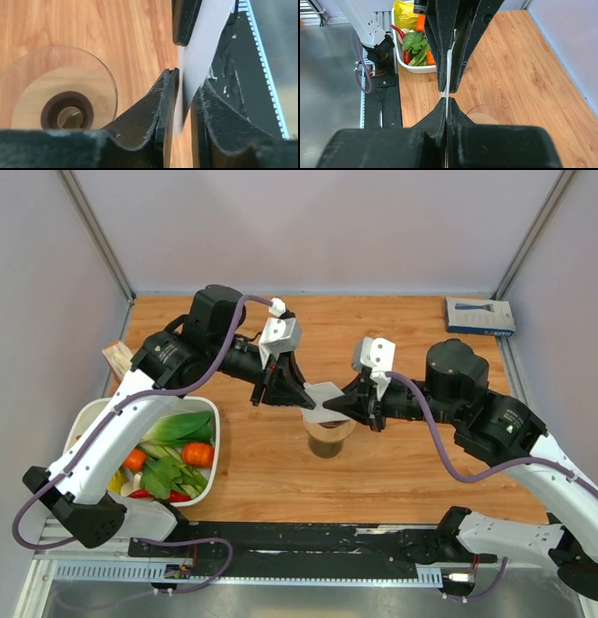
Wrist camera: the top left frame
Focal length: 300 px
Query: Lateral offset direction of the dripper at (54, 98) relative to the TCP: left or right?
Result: Left
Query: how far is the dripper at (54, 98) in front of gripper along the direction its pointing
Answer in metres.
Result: 0.088 meters
